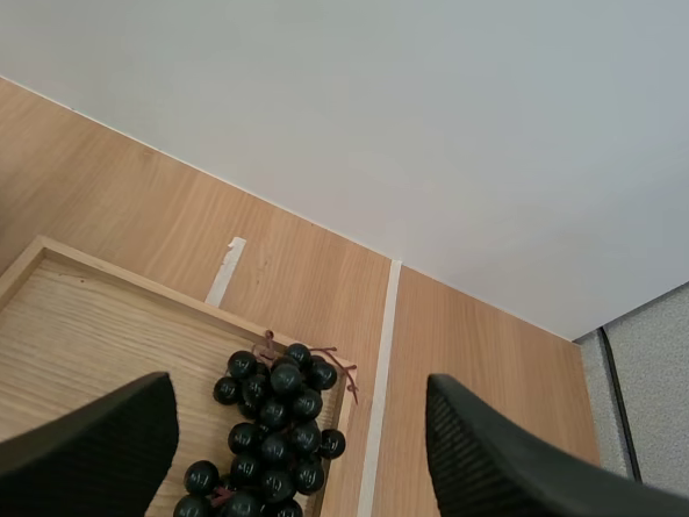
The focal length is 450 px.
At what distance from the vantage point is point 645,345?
481 millimetres

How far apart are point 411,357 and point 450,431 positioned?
35.1 centimetres

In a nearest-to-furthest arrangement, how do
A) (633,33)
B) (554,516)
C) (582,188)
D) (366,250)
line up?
(554,516) < (633,33) < (582,188) < (366,250)

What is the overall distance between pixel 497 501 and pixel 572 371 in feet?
1.73

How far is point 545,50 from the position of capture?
1.021 feet

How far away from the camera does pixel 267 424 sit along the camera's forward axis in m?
0.30

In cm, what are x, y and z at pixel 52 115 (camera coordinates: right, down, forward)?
(-26.5, -13.0, 41.2)

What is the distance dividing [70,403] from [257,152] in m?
0.26

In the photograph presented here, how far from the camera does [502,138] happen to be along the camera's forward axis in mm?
368

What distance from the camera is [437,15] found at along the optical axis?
0.31 meters

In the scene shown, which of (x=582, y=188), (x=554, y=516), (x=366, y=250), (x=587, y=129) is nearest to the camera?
(x=554, y=516)

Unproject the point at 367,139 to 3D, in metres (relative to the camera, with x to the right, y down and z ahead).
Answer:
(0.020, -0.103, 0.393)

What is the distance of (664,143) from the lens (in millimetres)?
345

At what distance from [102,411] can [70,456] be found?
0.01 meters

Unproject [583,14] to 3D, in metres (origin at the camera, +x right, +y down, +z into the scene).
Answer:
(0.155, -0.158, 0.290)

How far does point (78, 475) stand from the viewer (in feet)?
0.25

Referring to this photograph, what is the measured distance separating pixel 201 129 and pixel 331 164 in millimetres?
123

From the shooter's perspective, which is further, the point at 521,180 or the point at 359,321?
the point at 359,321

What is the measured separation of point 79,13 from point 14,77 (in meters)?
0.11

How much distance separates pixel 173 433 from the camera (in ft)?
0.38

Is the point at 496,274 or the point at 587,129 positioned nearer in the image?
the point at 587,129

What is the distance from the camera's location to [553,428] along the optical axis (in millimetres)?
465

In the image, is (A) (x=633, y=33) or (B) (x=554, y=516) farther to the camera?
(A) (x=633, y=33)
